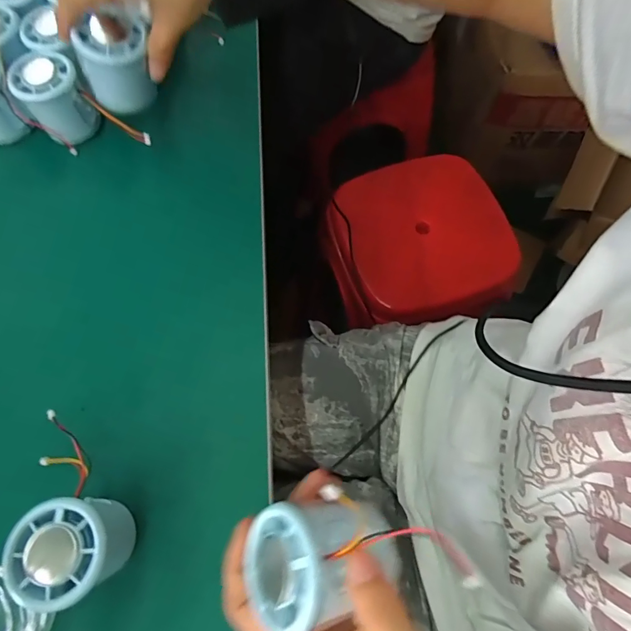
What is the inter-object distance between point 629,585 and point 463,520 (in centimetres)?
16.5

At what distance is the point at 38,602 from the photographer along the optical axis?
22.4cm

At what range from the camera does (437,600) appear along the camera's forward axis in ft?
1.29

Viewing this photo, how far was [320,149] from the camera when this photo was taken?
0.89 meters

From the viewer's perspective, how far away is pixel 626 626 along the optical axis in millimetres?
207

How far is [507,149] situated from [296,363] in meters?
0.92

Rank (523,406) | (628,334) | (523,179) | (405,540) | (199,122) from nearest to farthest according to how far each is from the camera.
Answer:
(628,334)
(523,406)
(405,540)
(199,122)
(523,179)

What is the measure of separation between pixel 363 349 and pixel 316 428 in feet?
0.35

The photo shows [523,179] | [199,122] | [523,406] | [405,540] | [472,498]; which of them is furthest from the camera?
[523,179]

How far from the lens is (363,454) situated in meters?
0.49

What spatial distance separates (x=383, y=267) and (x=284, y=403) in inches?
11.77

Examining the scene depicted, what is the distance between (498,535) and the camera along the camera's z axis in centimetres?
33.9

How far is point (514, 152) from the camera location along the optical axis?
1.08 metres

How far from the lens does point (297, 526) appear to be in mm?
197

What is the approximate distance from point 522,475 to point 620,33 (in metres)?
0.27

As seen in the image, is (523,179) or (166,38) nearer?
(166,38)

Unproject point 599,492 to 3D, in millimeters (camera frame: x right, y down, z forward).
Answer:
(172, 107, 250)

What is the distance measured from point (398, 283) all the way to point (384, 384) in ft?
0.74

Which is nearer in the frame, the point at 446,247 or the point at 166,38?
the point at 166,38

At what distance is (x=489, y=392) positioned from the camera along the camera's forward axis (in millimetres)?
379

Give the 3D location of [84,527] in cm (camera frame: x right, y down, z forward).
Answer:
(-13.7, 12.5, 24.1)

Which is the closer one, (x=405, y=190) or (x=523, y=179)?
(x=405, y=190)

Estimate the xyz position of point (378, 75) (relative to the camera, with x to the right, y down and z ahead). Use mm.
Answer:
(120, -454, 784)
